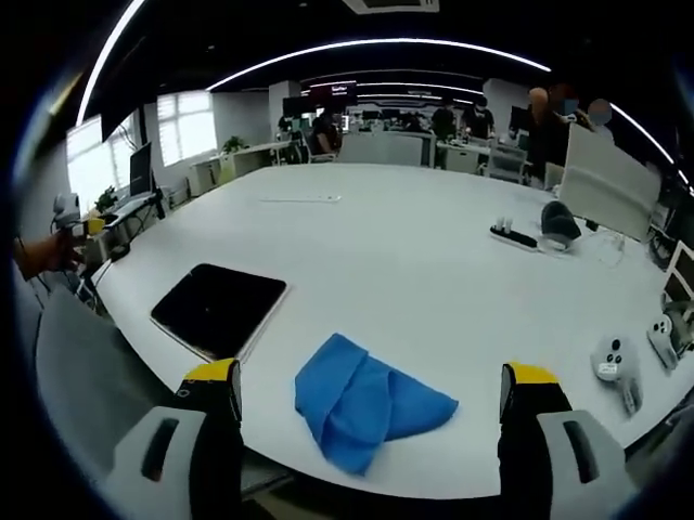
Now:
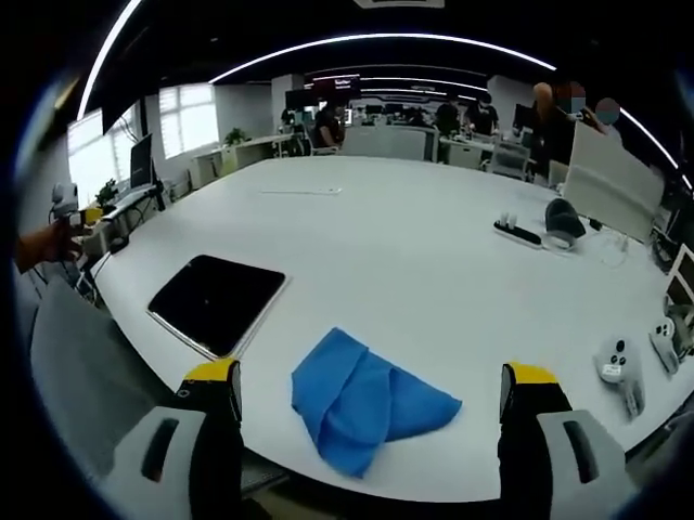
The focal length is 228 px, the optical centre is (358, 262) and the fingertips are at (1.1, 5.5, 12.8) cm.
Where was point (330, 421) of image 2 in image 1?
[332, 422]
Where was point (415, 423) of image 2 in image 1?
[414, 423]
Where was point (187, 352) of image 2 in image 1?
[190, 358]
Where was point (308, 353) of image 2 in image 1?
[310, 358]
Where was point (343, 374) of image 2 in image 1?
[344, 377]
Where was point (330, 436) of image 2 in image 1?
[333, 436]
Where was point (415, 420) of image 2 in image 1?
[414, 421]
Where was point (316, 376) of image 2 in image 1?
[318, 380]
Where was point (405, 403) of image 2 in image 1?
[404, 404]
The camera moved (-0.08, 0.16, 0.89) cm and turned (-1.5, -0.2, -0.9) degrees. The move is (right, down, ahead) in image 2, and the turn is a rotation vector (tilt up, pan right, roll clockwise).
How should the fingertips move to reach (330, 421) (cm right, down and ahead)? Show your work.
Same point in image 1: (332, 422)
Lens distortion: too large to triangulate
Estimated depth ≈ 14.7 cm
Right of the camera ≈ -2.2 cm
Down from the camera ≈ 12.7 cm
Offset = (right, down, depth) - fingertips = (-2.2, 12.7, 14.7) - (1.1, 5.5, 12.8) = (-3.3, 7.2, 1.9) cm
Between the fingers? no
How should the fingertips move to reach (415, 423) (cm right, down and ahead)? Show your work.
Same point in image 1: (414, 423)
Lens distortion: too large to triangulate
Estimated depth ≈ 14.6 cm
Right of the camera ≈ 4.6 cm
Down from the camera ≈ 13.0 cm
Offset = (right, down, depth) - fingertips = (4.6, 13.0, 14.6) - (1.1, 5.5, 12.8) = (3.5, 7.5, 1.8) cm
Between the fingers? no
